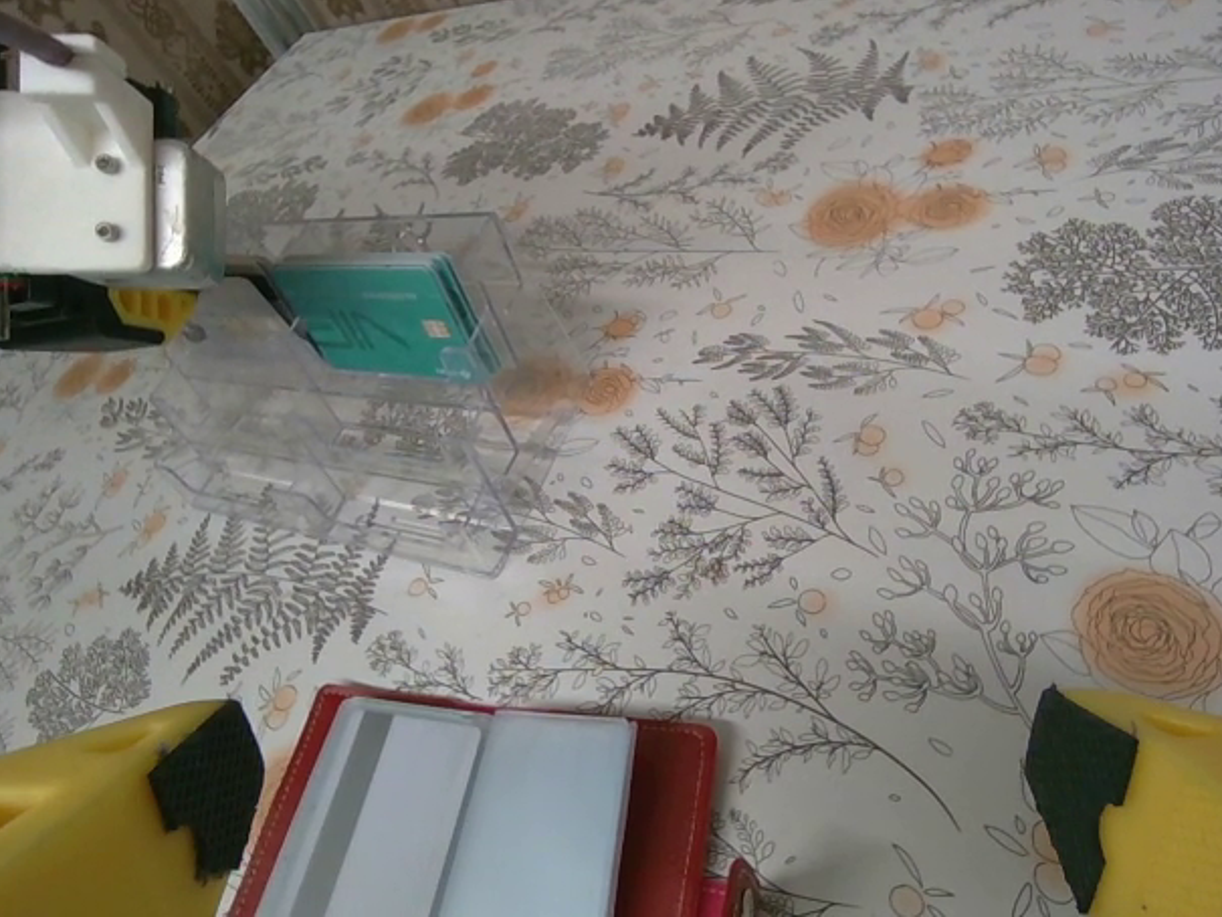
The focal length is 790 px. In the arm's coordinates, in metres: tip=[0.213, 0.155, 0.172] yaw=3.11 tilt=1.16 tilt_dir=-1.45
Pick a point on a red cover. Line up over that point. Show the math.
Red cover: at (667, 817)
Spot straight below the gripper: below the image
Error right in the image ≈ -0.046 m
Error up in the image ≈ 0.030 m
Image right, in the arm's axes = (cos(yaw), sin(yaw)) = (cos(3.11), sin(3.11)) = (-1.000, 0.032)
Image up, in the arm's axes = (-sin(yaw), cos(yaw)) = (-0.032, -1.000)
Move = error right × image right + error up × image up = -0.046 × (-1.000, 0.032) + 0.030 × (-0.032, -1.000) = (0.045, -0.031) m
Target = tip + move = (0.213, 0.155) + (0.045, -0.031) = (0.258, 0.124) m
Length of the move = √(0.045² + (-0.031)²) = 0.055 m
Lined up before the move (within 0.02 m)? 0.055 ≥ 0.02, so no
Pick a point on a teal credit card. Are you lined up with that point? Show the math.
Teal credit card: at (376, 312)
Spot straight below the gripper: below the image
Error right in the image ≈ -0.130 m
Error up in the image ≈ 0.200 m
Image right, in the arm's axes = (cos(yaw), sin(yaw)) = (cos(3.11), sin(3.11)) = (-1.000, 0.032)
Image up, in the arm's axes = (-sin(yaw), cos(yaw)) = (-0.032, -1.000)
Move = error right × image right + error up × image up = -0.130 × (-1.000, 0.032) + 0.200 × (-0.032, -1.000) = (0.124, -0.204) m
Target = tip + move = (0.213, 0.155) + (0.124, -0.204) = (0.337, -0.049) m
Length of the move = √(0.124² + (-0.204)²) = 0.239 m
Lined up (within 0.02 m)? 0.239 ≥ 0.02, so no
